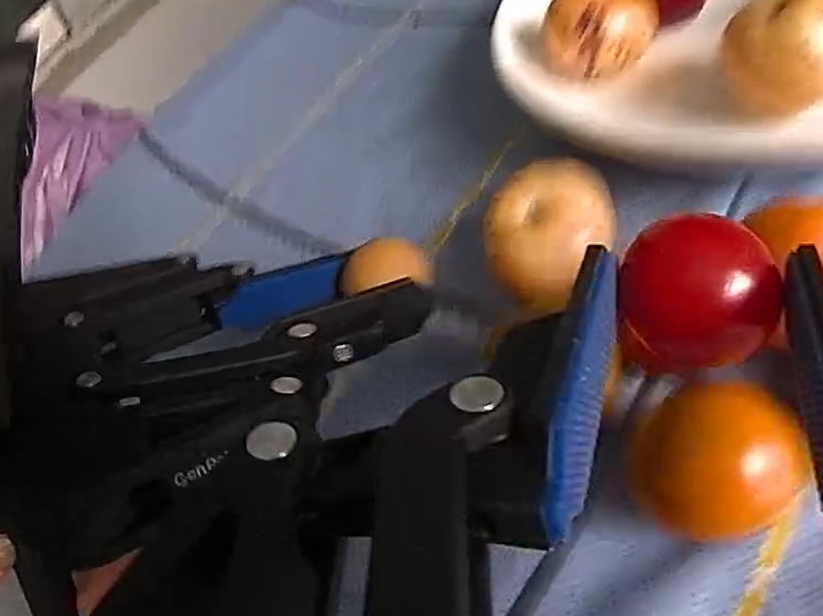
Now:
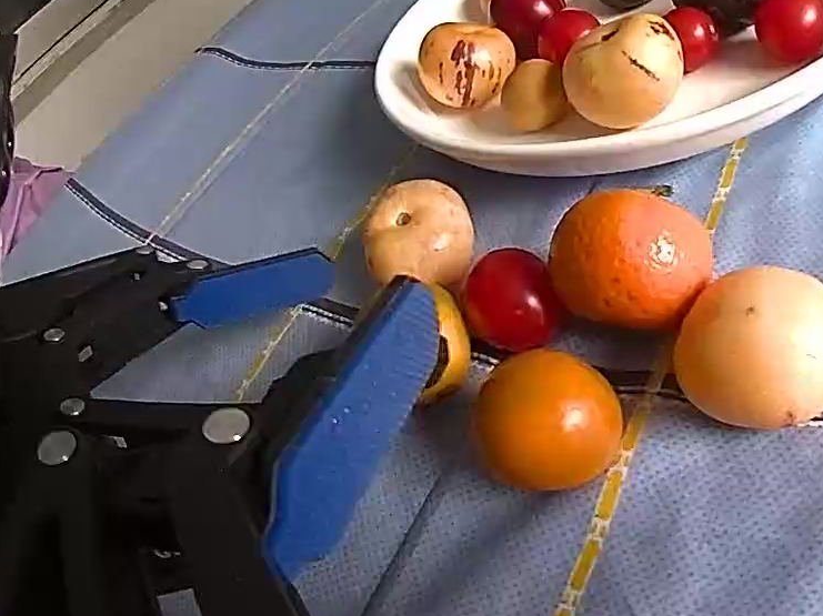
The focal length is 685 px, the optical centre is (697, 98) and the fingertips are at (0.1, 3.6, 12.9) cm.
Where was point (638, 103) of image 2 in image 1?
[802, 90]
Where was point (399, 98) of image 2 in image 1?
[517, 64]
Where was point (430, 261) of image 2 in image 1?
[567, 259]
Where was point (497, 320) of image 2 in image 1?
[654, 329]
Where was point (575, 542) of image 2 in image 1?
[736, 591]
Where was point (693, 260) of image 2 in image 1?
out of view
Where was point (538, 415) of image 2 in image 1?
[711, 446]
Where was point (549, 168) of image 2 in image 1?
[695, 157]
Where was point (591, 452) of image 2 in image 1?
[769, 494]
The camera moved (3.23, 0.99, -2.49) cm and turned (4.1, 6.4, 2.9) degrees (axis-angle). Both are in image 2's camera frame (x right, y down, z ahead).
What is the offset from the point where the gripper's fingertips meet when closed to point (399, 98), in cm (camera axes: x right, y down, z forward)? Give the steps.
In image 1: (517, 64)
Lens distortion: too large to triangulate
Estimated depth: about 27.8 cm
Right of the camera: about -13.0 cm
Down from the camera: about 0.0 cm
From the fingertips = (right, down, depth) - fingertips = (-13.0, 0.0, 27.8) - (0.1, 3.6, 12.9) = (-13.1, -3.6, 14.9) cm
Between the fingers? no
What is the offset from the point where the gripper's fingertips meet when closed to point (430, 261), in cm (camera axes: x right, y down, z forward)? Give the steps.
In image 1: (567, 259)
Lens distortion: too large to triangulate
Estimated depth: about 21.0 cm
Right of the camera: about -8.9 cm
Down from the camera: about 5.4 cm
From the fingertips = (right, down, depth) - fingertips = (-8.9, 5.4, 21.0) - (0.1, 3.6, 12.9) = (-9.0, 1.8, 8.1) cm
Between the fingers? no
